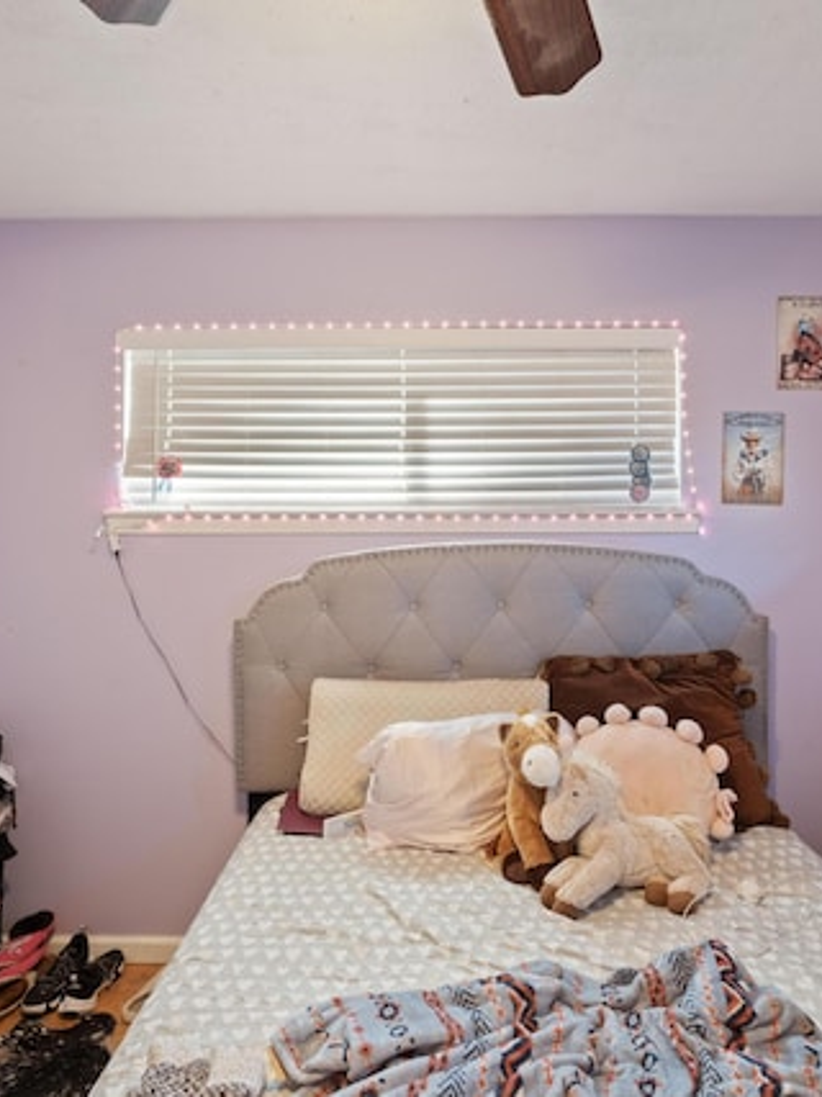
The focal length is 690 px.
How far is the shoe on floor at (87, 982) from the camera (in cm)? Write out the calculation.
Edge pixels: (119, 948), (66, 1014)
Real span ≈ 25.2 cm
Span in the image = √((119 - 66)² + (1014 - 948)²) = 85 px
Distance from the camera = focal length · real span / span in the image = 690 · 25.2 / 85 = 204.6 cm
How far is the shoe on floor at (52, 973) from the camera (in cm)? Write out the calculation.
Edge pixels: (85, 931), (28, 1016)
Real span ≈ 30.5 cm
Span in the image = √((85 - 28)² + (1016 - 931)²) = 102 px
Distance from the camera = focal length · real span / span in the image = 690 · 30.5 / 102 = 206.3 cm
